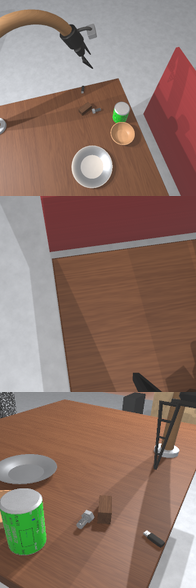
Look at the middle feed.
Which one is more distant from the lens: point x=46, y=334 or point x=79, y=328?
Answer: Point x=46, y=334, it's more distant.
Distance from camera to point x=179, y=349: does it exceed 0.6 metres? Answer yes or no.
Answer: no
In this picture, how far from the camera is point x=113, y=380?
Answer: Point x=113, y=380 sits about 0.351 metres away.
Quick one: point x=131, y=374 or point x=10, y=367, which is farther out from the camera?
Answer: Point x=10, y=367, I'd say.
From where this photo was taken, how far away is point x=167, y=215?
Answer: Close to 1.017 metres.
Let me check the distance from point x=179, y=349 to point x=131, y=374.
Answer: roughly 0.074 metres
